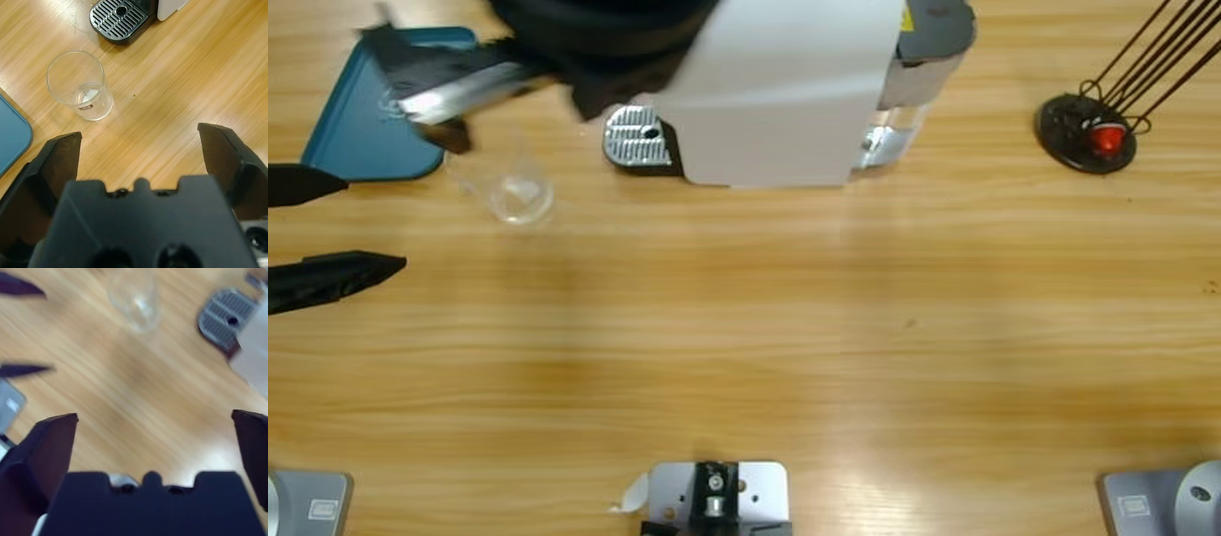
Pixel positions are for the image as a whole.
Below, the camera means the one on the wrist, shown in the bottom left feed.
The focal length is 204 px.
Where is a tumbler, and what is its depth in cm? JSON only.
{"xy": [136, 297], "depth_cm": 35.1}
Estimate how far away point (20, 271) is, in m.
0.413
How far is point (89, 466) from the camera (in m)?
0.417
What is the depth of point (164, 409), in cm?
38.4
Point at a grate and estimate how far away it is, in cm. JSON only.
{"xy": [227, 316], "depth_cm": 33.4}
